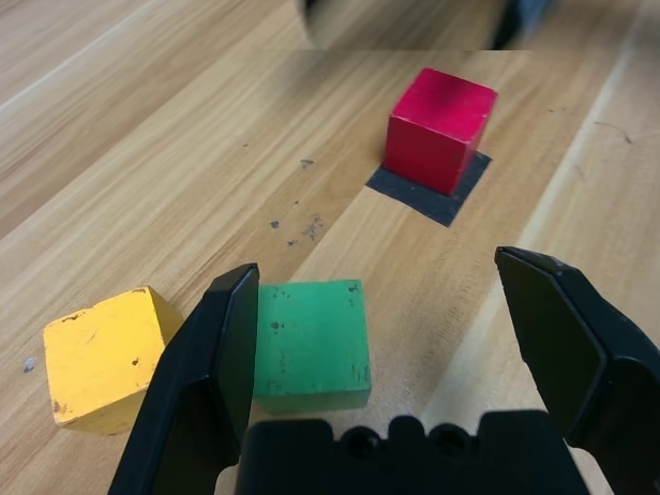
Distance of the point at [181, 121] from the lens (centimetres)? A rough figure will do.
approx. 25 centimetres
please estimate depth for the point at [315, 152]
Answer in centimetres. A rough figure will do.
approx. 24 centimetres
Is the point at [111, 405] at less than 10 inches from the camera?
yes
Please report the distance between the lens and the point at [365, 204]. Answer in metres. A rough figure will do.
approx. 0.22 metres
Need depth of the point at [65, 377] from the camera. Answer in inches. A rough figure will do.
approx. 6 inches
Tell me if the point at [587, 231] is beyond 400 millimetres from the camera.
no
